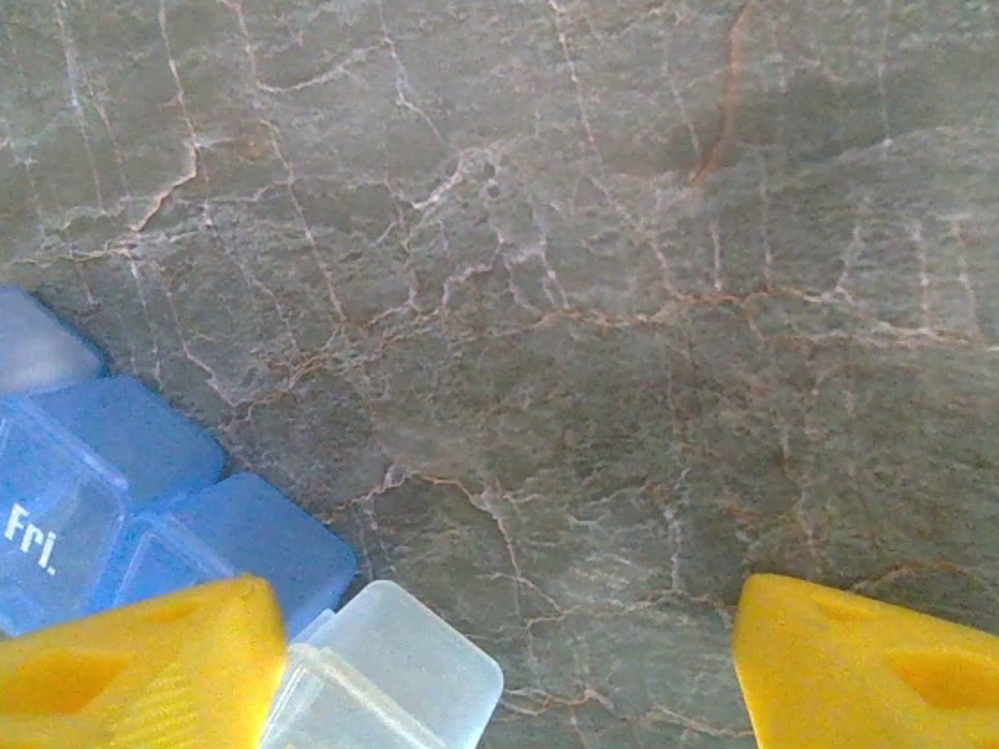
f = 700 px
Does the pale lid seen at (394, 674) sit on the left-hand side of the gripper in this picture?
Yes
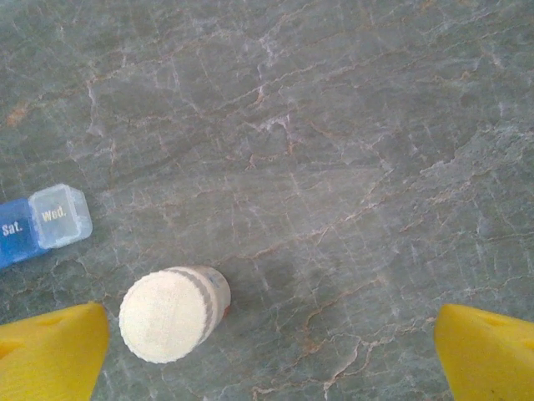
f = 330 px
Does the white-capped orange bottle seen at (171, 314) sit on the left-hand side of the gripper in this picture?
Yes
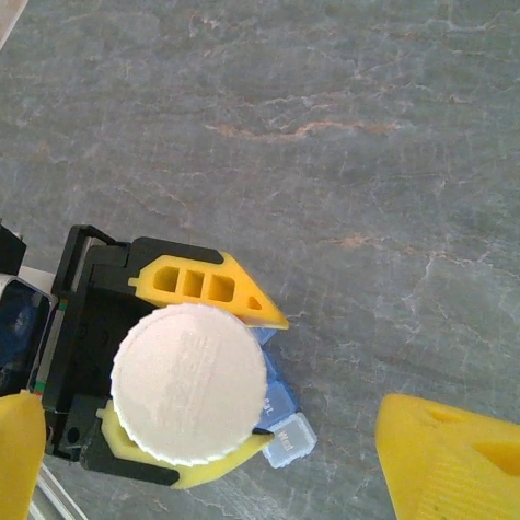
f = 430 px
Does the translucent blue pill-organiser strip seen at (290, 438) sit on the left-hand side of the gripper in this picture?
No
